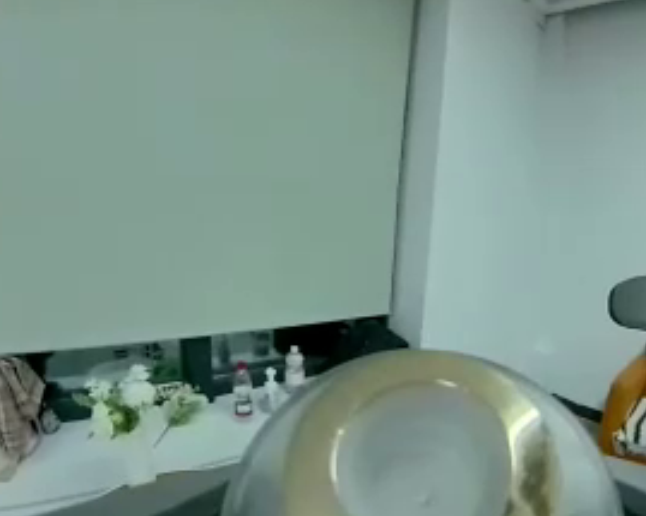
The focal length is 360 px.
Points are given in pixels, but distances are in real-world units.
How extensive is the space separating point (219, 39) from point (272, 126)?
14.51 inches

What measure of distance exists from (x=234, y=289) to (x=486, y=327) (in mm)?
1387

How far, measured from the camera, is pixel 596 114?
1770mm

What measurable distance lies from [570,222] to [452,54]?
1.26 meters

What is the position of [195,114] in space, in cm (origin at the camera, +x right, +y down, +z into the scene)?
(-44.9, -49.2, 124.1)

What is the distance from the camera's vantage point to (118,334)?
118.6cm

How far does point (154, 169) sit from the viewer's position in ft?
3.94

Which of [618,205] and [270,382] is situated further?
[618,205]

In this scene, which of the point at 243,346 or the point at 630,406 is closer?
the point at 630,406

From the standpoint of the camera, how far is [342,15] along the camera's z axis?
4.800 feet

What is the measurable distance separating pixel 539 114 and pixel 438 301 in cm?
149.0

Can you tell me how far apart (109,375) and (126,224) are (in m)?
0.68

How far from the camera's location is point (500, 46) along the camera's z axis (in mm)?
1755

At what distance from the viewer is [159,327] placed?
1256 millimetres

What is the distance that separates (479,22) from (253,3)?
1.18 m

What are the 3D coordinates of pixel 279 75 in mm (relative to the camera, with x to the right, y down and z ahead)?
(-187, -703, 1371)

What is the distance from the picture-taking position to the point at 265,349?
6.022ft

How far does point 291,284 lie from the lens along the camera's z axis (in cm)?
149.9

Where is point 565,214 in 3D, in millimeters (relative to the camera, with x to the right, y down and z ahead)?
(1507, -303, 1945)

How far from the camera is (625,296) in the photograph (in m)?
0.14
